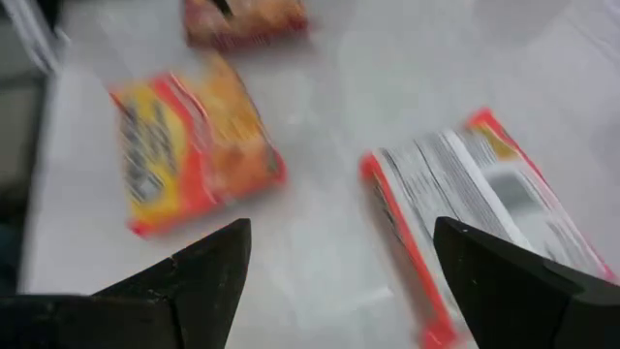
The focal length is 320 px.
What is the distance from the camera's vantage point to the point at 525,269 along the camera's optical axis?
0.221 feet

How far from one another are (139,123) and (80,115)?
0.311ft

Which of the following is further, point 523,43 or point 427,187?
point 523,43

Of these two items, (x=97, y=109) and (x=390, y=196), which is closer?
(x=390, y=196)

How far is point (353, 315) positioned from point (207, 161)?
5.70 inches

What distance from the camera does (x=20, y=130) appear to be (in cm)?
29.4

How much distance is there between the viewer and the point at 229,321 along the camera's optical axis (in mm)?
86

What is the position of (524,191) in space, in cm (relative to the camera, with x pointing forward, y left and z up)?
(20.2, -13.8, -1.0)

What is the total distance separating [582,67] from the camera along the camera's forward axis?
0.292 m

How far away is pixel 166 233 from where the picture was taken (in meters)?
0.231

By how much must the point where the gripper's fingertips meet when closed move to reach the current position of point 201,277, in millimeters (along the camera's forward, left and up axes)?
(-40, 35, -4)

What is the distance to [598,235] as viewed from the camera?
21.9 centimetres

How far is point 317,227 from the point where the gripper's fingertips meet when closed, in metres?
0.122

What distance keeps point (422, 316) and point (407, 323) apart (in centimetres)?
1.1

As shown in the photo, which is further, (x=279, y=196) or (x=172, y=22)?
(x=172, y=22)

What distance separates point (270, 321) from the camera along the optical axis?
0.660 feet

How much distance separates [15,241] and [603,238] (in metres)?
0.433

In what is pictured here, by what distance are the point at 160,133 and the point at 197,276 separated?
200mm

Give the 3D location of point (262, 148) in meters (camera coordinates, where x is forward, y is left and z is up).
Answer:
(0.228, 0.036, 0.020)

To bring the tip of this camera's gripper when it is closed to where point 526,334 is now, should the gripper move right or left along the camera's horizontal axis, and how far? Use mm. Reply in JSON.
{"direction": "right", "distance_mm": 36}

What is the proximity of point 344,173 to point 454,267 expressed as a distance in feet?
0.527

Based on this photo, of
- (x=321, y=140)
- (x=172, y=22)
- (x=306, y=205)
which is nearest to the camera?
(x=306, y=205)

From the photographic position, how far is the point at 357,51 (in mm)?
314

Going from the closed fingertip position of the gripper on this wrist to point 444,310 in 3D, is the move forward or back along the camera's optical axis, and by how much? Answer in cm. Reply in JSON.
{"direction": "forward", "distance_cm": 6.3}

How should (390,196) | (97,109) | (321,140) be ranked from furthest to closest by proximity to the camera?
(97,109), (321,140), (390,196)

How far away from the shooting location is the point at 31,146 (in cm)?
28.1

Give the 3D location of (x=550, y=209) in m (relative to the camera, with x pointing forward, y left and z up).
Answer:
(0.194, -0.150, -0.021)
